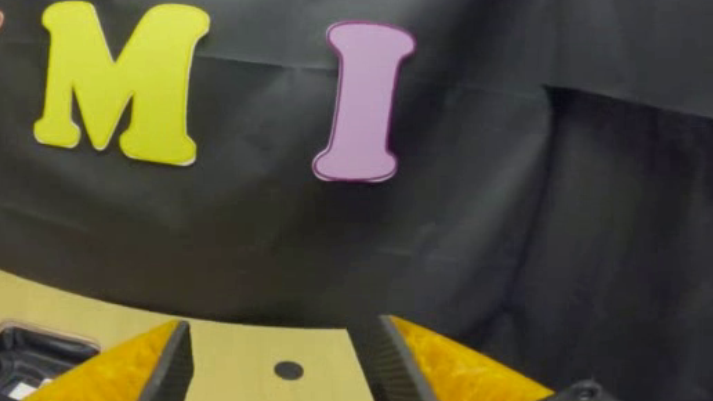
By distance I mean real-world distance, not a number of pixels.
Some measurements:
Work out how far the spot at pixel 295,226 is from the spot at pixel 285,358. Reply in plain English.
Going straight from the spot at pixel 295,226 to the spot at pixel 285,358 covers 11.6 in.

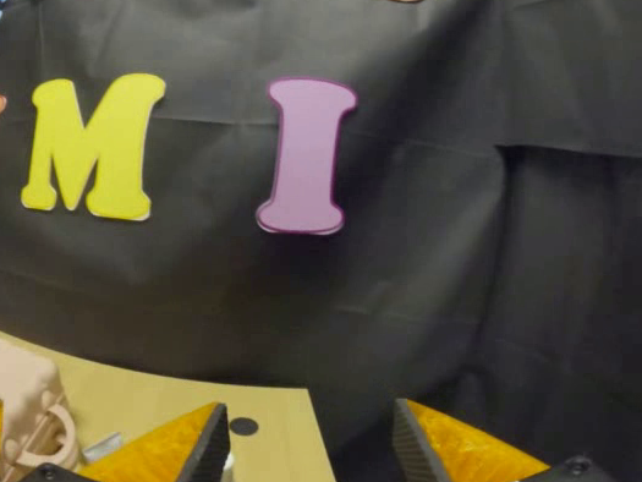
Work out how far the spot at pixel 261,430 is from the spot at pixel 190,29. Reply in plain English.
Going straight from the spot at pixel 261,430 to the spot at pixel 190,29 covers 35.6 in.

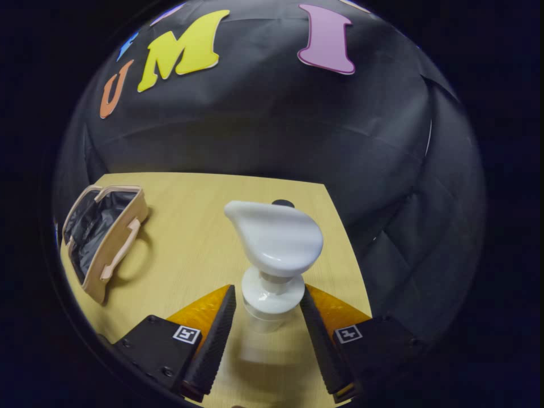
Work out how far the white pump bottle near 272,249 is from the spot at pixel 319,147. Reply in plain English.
Going straight from the white pump bottle near 272,249 to the spot at pixel 319,147 covers 22.0 in.

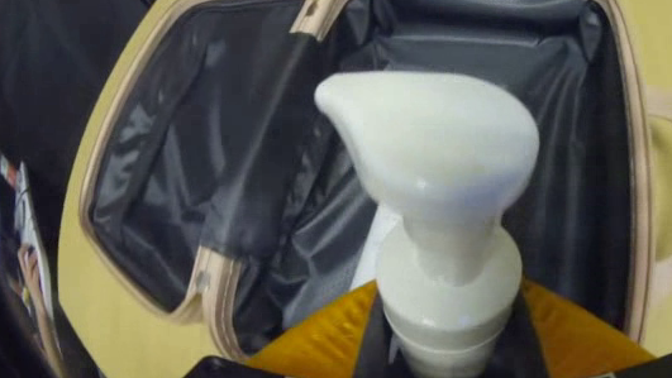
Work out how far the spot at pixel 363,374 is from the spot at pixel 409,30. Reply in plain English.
Going straight from the spot at pixel 363,374 to the spot at pixel 409,30 covers 12.3 in.

